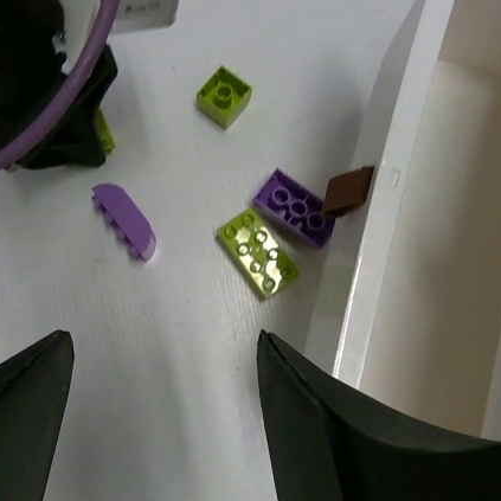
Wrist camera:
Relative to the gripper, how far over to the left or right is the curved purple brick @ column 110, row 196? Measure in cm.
5.0 centimetres to the left.
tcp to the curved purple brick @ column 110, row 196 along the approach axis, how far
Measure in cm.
19.1 centimetres.
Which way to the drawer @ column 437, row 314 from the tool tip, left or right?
Right.
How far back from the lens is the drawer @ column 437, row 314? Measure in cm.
27.8 centimetres.
